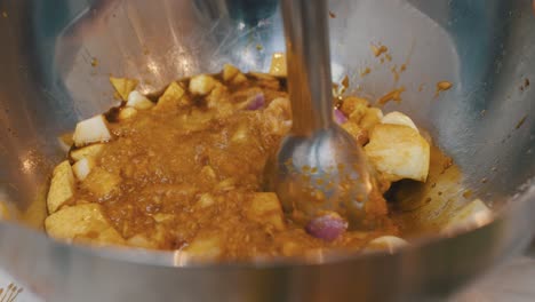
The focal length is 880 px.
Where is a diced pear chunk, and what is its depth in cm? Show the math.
Pixel: (82, 224)
Edge pixels: (45, 220), (121, 237)
Size in the image = √((121 - 45)² + (237 - 220)²) = 78 px
Real size ≈ 4.3 cm
Distance = focal length · real size / size in the image = 880 · 4.3 / 78 = 48.5 cm
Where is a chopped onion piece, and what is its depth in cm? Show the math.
Pixel: (327, 227)
Edge pixels: (305, 229), (346, 224)
Size in the image = √((346 - 305)² + (229 - 224)²) = 41 px
Real size ≈ 2.2 cm
Distance = focal length · real size / size in the image = 880 · 2.2 / 41 = 47.2 cm
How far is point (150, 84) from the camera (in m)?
0.599
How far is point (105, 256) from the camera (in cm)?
34.3
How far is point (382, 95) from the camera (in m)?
0.572
